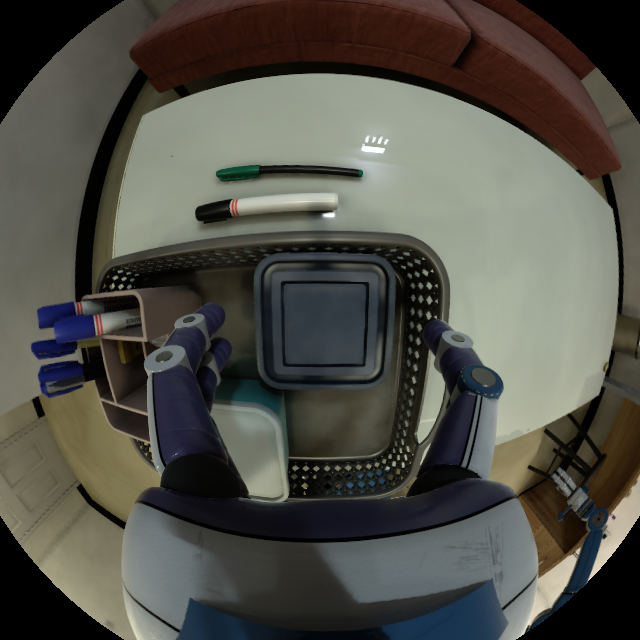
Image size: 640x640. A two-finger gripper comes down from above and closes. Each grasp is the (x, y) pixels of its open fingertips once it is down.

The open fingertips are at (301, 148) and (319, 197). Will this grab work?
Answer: No

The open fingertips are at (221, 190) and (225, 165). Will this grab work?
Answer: No

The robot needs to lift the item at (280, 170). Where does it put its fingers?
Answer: [[285, 184], [288, 159]]

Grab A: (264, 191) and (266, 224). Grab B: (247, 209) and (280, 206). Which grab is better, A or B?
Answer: A

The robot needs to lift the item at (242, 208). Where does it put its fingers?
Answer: [[264, 190], [264, 225]]

